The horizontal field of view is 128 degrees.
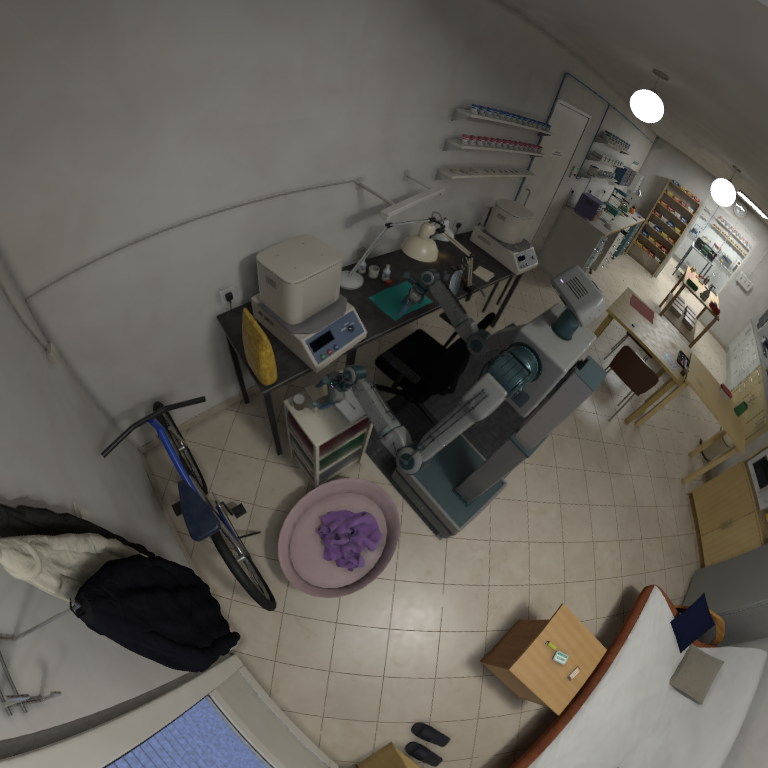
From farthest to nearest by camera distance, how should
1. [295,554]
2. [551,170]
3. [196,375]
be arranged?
[551,170] → [196,375] → [295,554]

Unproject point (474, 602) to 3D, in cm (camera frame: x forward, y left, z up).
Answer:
(167.0, -52.5, -126.8)

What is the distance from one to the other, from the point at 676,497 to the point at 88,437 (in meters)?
4.250

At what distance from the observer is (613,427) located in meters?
2.624

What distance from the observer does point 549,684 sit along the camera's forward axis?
1.072 meters

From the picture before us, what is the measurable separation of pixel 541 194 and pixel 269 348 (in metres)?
3.064

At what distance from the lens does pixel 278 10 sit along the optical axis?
622mm

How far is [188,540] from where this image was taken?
62.69 inches

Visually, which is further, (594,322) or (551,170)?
(594,322)

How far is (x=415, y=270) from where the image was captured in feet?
6.658

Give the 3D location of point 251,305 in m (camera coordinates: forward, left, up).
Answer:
(1.632, 0.675, 0.400)

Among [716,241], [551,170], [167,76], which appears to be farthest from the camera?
[716,241]

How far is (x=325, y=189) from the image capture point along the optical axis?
4.691 feet

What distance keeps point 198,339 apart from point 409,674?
6.901 ft

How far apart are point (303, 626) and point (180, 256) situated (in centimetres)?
187.5

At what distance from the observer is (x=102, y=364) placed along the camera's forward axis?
1223mm

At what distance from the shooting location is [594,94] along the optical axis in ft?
6.321

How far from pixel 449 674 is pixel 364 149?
275.6 cm

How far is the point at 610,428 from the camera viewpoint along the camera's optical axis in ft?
8.565

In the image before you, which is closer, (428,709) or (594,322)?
(428,709)

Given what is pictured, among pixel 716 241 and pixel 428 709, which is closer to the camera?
pixel 428 709

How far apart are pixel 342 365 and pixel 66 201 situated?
79.75 inches

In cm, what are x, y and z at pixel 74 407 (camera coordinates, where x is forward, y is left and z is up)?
(99.8, 126.2, -9.6)
